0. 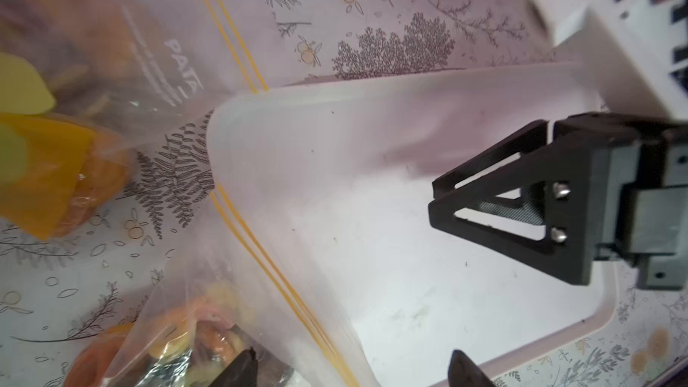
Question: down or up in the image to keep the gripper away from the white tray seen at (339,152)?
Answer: Down.

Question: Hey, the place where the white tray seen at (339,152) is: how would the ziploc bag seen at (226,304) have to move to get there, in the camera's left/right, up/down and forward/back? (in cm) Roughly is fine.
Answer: Right: 8 centimeters, up: 11 centimeters, forward: 2 centimeters.

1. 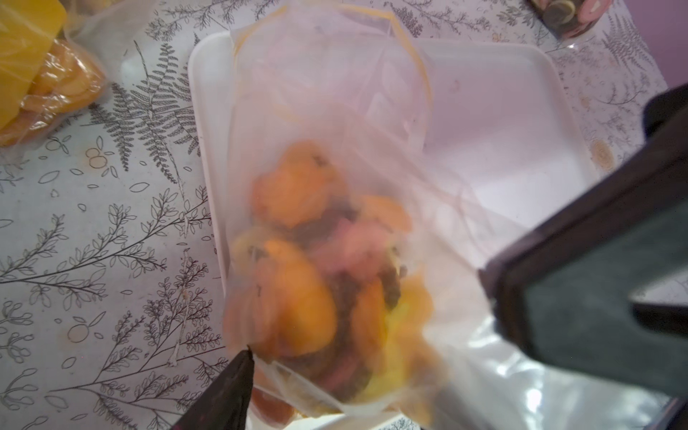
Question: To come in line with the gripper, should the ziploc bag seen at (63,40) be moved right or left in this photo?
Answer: Right.

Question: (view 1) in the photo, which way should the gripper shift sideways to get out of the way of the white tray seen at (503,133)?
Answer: Left.

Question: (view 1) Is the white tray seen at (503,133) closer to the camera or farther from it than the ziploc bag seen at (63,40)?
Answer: Farther.

